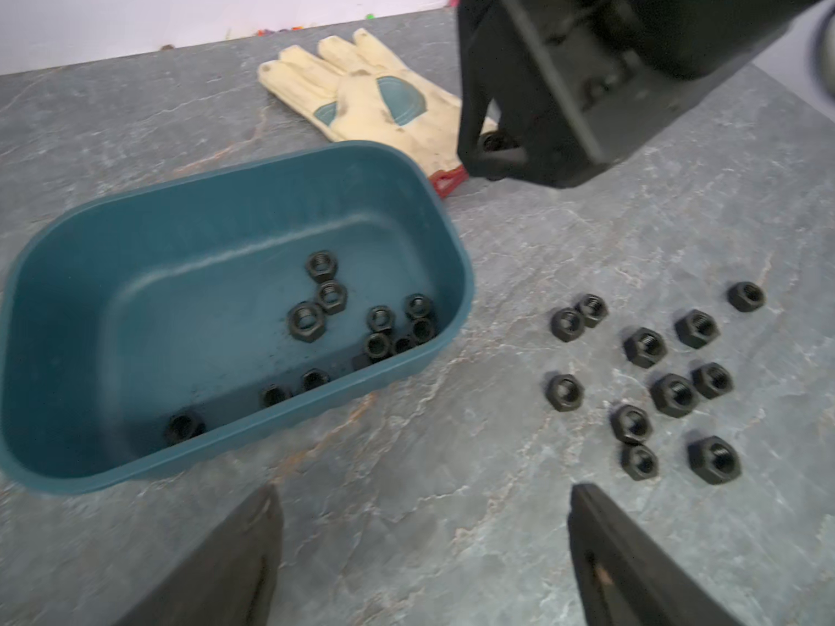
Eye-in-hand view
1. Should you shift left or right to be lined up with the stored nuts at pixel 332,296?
Left, judging by the image.
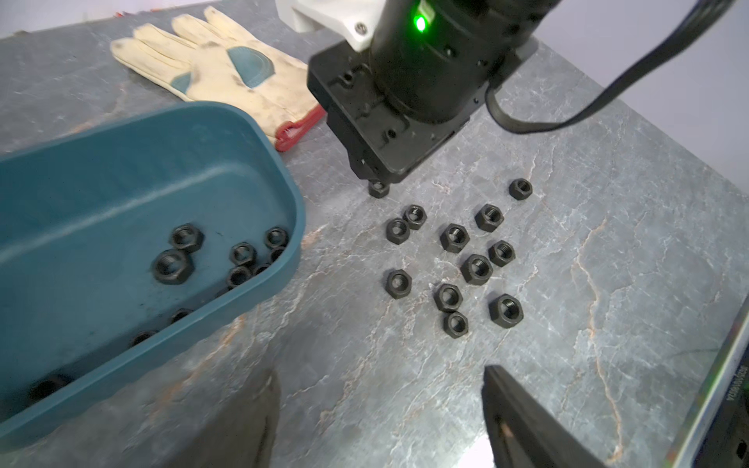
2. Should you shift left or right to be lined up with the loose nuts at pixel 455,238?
Right, judging by the image.
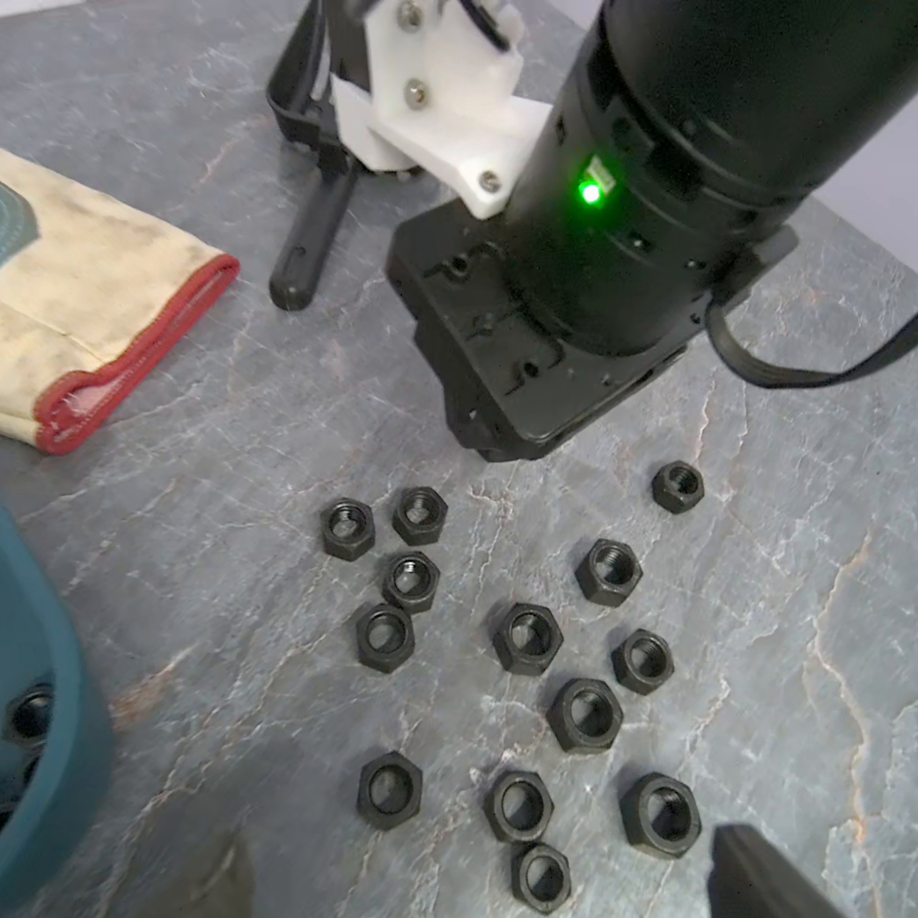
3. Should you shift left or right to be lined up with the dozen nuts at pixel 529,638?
Right, judging by the image.
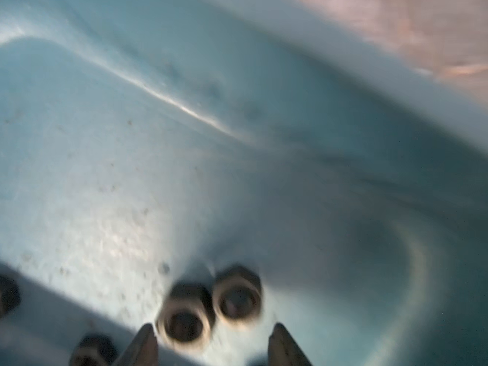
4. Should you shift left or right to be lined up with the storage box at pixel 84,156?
Left, judging by the image.
